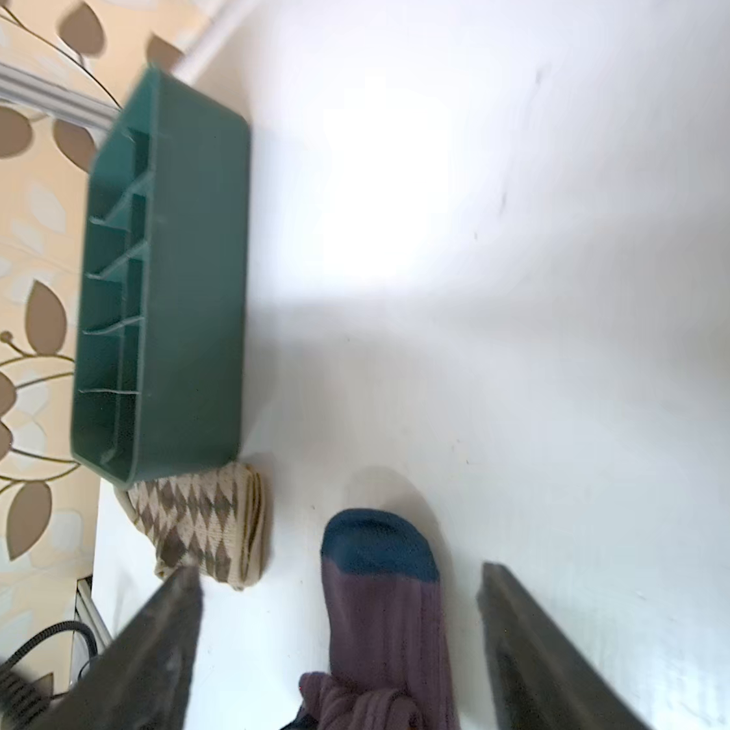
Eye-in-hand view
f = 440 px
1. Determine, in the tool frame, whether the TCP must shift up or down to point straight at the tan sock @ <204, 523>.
To aim directly at the tan sock @ <204, 523>, the end effector must shift, in its own frame, down.
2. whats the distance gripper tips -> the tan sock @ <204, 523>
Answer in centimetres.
Distance from the claw tips to the tan sock @ <204, 523> is estimated at 31.8 cm.
